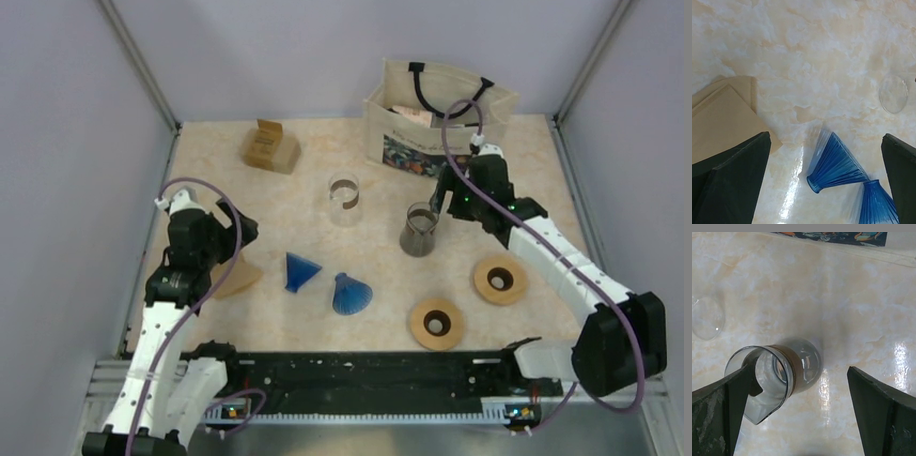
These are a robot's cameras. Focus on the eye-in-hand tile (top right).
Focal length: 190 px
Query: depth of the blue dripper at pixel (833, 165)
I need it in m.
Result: Around 0.284 m.
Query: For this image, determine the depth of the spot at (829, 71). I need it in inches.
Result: I'd say 13.5 in.
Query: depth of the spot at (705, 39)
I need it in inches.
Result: It's about 10.8 in away.
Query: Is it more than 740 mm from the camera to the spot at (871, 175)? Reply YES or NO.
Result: NO.
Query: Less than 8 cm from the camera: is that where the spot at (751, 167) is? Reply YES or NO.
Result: NO.
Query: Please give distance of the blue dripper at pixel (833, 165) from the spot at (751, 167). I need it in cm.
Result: Looks like 18.9 cm.
